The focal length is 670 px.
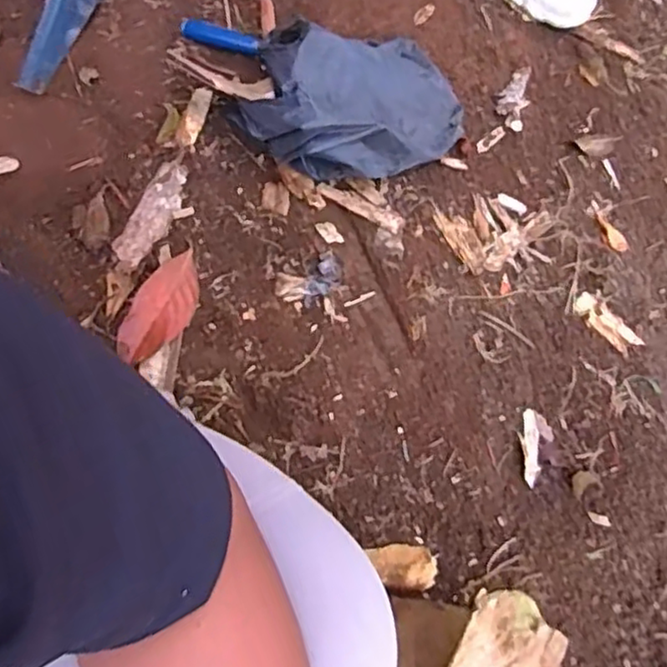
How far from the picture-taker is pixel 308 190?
2.455ft

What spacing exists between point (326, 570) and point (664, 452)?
0.514 metres

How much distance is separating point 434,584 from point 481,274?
0.331m

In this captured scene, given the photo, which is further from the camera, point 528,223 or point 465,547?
point 528,223

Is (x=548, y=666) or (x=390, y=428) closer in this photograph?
(x=548, y=666)

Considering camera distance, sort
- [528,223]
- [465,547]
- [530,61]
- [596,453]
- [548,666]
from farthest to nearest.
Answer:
[530,61], [528,223], [596,453], [465,547], [548,666]

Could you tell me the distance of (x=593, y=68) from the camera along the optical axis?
974mm

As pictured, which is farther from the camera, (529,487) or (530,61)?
(530,61)

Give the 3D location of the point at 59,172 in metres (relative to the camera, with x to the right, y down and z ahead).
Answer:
(-0.294, -0.177, 0.722)

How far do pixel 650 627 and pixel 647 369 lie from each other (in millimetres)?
282

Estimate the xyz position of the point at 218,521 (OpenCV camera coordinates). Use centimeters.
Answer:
(-5.2, 8.5, 32.5)

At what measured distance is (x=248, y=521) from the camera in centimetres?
41.1

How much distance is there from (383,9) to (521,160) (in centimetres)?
29.9

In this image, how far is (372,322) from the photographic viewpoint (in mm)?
701

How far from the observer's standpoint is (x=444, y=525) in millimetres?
641

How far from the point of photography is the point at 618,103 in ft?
3.158

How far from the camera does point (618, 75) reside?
3.233 ft

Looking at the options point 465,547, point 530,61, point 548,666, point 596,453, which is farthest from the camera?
point 530,61

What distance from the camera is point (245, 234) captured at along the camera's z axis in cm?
73.0

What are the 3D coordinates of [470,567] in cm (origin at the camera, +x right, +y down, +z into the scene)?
(12.7, 20.8, 63.1)

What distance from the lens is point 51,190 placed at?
0.711 m

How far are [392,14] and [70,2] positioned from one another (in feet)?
1.388

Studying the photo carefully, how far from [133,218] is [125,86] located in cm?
19.0
